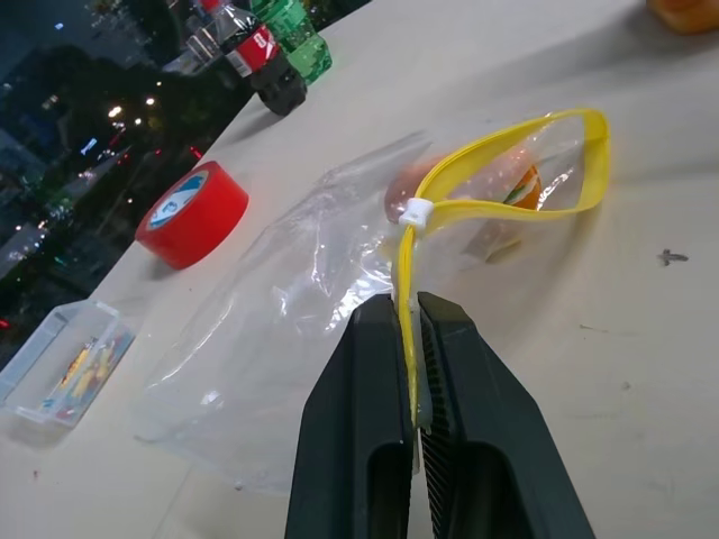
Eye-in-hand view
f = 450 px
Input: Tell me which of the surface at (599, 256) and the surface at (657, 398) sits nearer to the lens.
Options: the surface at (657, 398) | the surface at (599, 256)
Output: the surface at (657, 398)
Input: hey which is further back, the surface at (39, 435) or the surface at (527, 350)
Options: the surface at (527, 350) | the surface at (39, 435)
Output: the surface at (39, 435)
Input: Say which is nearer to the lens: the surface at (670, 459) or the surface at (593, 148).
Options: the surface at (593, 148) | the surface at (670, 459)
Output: the surface at (670, 459)
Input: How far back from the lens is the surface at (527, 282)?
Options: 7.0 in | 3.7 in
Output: 7.0 in
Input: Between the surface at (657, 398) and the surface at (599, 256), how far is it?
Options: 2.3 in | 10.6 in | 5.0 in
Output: 2.3 in
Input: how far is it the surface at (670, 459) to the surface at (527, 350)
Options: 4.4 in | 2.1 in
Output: 2.1 in
